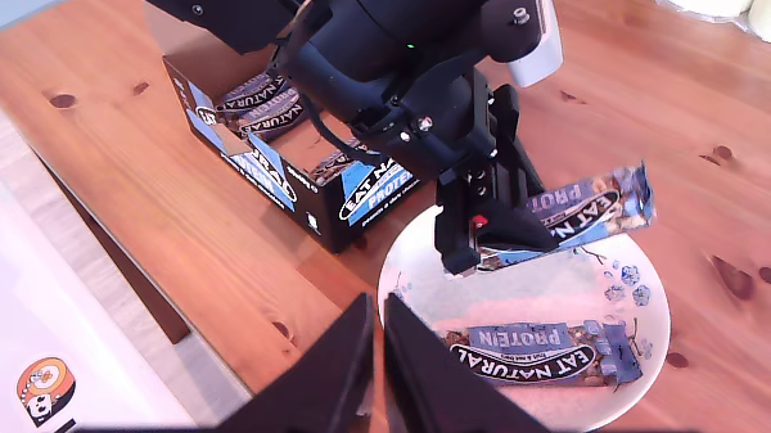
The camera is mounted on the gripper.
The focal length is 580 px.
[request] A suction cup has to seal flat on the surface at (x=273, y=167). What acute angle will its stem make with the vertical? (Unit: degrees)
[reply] 90
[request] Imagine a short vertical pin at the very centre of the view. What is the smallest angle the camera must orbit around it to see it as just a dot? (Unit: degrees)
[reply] 39
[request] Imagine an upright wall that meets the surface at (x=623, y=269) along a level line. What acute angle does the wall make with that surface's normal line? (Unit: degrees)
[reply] 50
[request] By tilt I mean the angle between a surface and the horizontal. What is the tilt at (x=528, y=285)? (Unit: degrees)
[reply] 3
